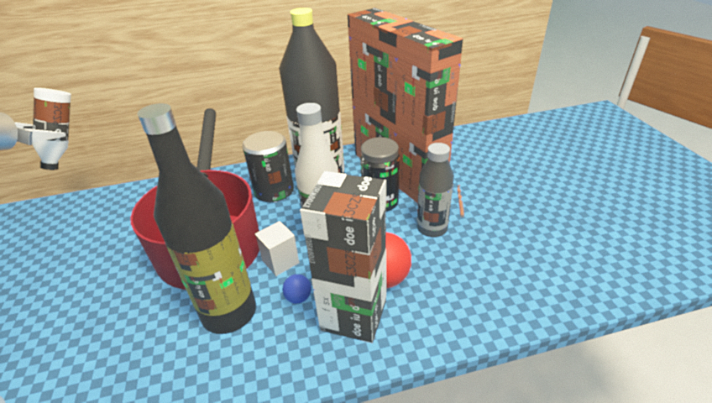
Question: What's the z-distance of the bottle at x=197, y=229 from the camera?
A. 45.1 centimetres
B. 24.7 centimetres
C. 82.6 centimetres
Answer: A. 45.1 centimetres

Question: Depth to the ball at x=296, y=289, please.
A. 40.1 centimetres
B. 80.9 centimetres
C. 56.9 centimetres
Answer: C. 56.9 centimetres

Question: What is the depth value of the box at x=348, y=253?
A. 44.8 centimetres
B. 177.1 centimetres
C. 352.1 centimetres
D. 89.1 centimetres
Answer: A. 44.8 centimetres

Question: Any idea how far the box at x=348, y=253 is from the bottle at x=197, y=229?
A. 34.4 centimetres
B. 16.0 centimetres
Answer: B. 16.0 centimetres

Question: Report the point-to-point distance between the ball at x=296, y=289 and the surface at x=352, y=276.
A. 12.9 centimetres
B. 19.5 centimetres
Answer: A. 12.9 centimetres

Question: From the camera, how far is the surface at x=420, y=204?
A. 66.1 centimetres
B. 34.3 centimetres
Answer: A. 66.1 centimetres

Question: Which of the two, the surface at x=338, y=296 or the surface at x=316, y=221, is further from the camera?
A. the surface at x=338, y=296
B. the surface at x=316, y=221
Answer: A. the surface at x=338, y=296

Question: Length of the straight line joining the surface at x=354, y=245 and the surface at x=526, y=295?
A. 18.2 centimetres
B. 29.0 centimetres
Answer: B. 29.0 centimetres

